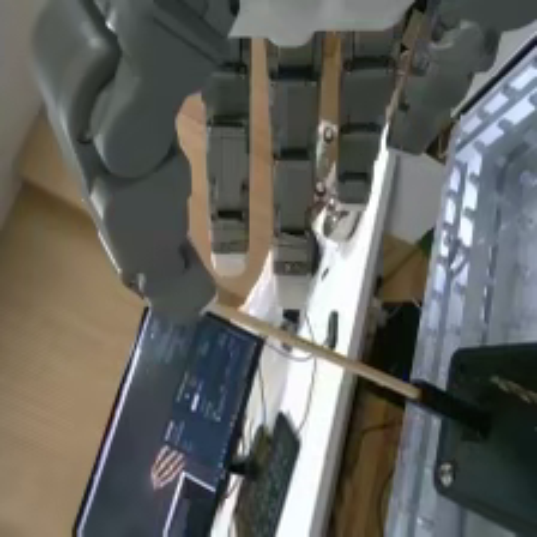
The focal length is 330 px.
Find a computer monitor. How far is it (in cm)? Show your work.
Location: (171, 437)
Edge pixels: (113, 414), (234, 454)
Size in pixels = √((234 - 113)² + (454 - 414)²) = 127 px
True size ≈ 32.7 cm
Depth = focal length × true size / size in pixels = 330 × 32.7 / 127 = 85.0 cm
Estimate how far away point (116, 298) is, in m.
2.568
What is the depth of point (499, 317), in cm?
21.3
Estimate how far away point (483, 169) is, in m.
0.270
